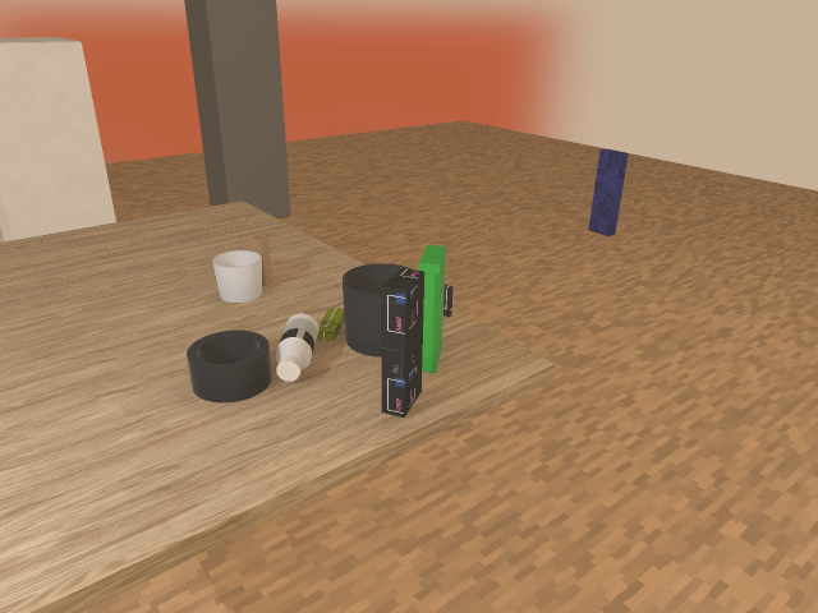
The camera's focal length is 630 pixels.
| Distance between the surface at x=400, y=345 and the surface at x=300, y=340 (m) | 0.179 |
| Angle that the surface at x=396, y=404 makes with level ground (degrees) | 90 |
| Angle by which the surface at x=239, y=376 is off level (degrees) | 90 |
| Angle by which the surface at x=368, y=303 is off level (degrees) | 89 |
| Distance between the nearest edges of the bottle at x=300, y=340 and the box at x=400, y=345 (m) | 0.118 |
